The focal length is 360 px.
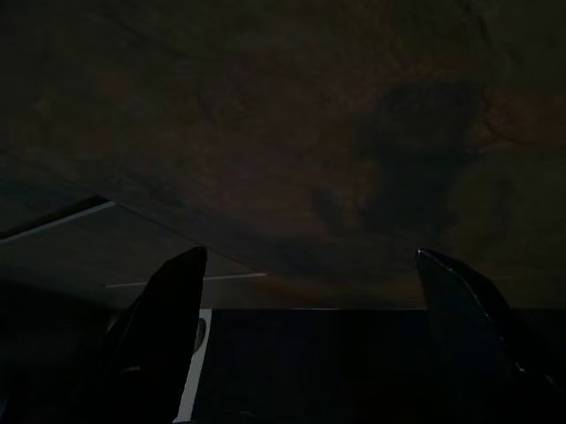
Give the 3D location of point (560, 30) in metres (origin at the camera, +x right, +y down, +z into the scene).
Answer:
(0.123, -0.077, 0.157)

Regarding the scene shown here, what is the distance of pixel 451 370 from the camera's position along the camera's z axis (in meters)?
0.091

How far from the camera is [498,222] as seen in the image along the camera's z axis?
311 mm

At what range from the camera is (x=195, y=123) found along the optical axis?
0.240m

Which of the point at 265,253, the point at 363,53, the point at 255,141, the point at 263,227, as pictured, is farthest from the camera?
the point at 265,253

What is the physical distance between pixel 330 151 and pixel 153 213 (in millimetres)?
221

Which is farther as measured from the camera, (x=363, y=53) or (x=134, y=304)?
(x=363, y=53)

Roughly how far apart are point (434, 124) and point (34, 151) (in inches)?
12.11

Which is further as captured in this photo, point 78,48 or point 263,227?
point 263,227

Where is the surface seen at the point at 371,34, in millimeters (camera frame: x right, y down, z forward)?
(43, -81, 168)

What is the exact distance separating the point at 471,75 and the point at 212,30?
0.133m

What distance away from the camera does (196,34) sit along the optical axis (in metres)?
0.180

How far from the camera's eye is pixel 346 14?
161 mm

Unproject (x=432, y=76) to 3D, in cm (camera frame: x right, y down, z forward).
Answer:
(8.0, -6.8, 18.5)

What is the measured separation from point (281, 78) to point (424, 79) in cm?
7.6

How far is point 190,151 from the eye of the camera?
26.8cm

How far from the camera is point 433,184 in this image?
269mm

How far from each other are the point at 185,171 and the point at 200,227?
0.390 feet

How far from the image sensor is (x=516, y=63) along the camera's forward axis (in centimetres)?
17.3

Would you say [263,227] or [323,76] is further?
[263,227]

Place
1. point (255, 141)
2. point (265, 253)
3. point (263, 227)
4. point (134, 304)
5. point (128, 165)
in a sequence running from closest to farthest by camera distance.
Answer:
point (134, 304) → point (255, 141) → point (128, 165) → point (263, 227) → point (265, 253)

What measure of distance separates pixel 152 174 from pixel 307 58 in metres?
0.180

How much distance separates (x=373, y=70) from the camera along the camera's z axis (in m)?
0.186
